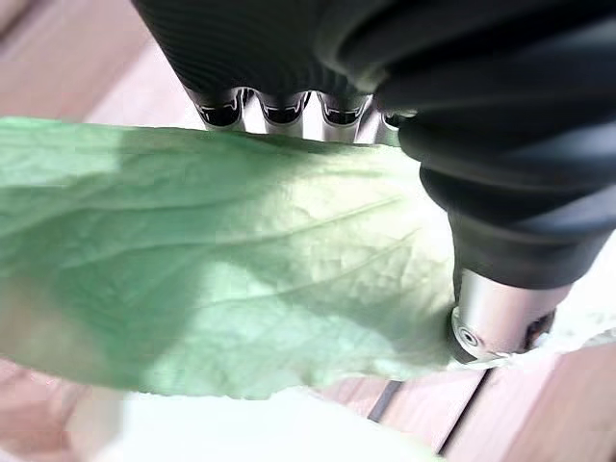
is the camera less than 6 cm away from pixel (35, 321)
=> nope
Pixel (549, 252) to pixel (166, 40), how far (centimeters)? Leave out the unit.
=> 9.7
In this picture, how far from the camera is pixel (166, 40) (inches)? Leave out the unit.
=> 2.8
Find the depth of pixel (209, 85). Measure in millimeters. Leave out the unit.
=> 90
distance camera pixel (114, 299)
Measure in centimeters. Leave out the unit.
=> 11.7
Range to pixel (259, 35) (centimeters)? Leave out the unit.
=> 6.3
